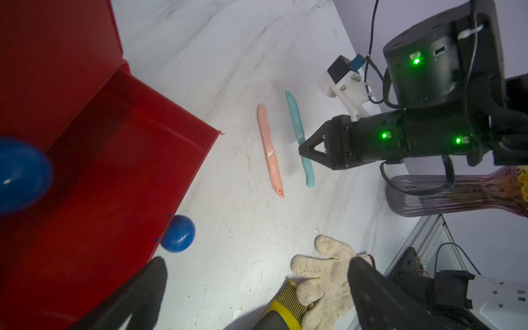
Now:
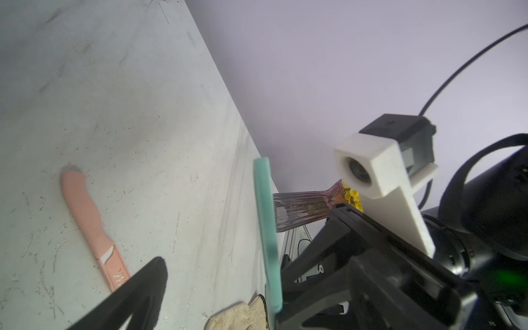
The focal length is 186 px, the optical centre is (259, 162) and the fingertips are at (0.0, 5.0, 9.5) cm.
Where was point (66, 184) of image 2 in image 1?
[259, 112]
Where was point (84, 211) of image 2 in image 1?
[264, 126]
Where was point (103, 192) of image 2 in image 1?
[272, 122]
